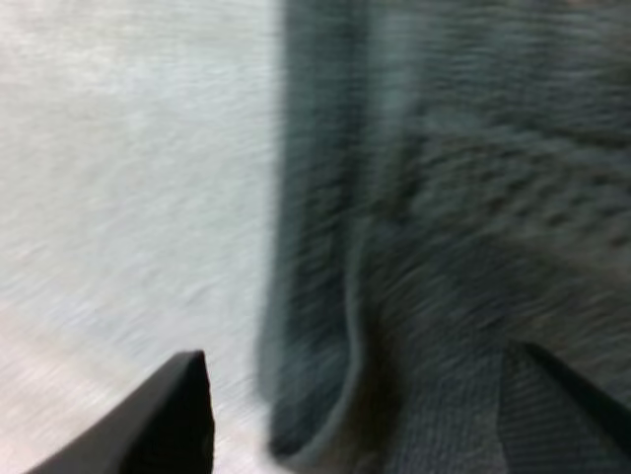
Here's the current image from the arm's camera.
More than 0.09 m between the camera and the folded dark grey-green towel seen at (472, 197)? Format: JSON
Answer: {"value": true}
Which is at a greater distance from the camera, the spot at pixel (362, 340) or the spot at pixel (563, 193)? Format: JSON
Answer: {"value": "spot at pixel (362, 340)"}
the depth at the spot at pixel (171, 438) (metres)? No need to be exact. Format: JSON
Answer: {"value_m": 0.09}
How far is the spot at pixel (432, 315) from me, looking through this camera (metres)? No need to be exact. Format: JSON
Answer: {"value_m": 0.16}
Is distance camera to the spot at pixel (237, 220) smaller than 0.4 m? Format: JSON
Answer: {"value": true}
